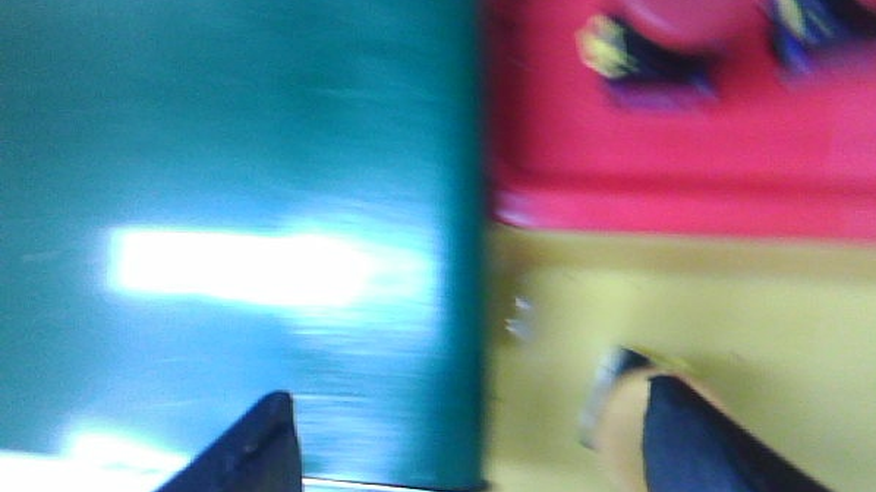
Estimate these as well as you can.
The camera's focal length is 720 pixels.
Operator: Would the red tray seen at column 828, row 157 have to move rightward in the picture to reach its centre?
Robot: no
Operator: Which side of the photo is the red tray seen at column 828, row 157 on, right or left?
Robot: right
